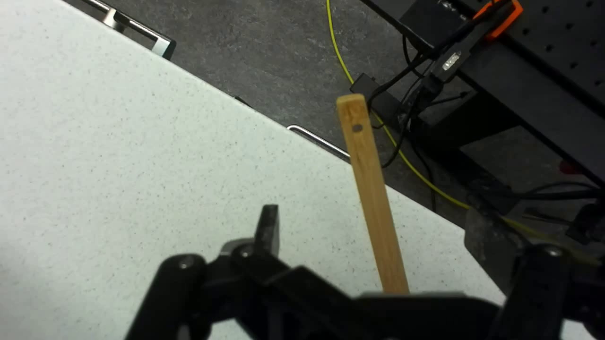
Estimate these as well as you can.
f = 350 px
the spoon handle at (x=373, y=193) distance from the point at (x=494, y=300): 19.3cm.
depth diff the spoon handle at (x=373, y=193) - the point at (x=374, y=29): -107.0cm.
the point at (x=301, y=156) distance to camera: 33.2cm.
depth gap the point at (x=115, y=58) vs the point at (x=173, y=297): 27.4cm.
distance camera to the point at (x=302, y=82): 130.2cm.
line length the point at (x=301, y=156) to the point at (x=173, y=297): 24.6cm.
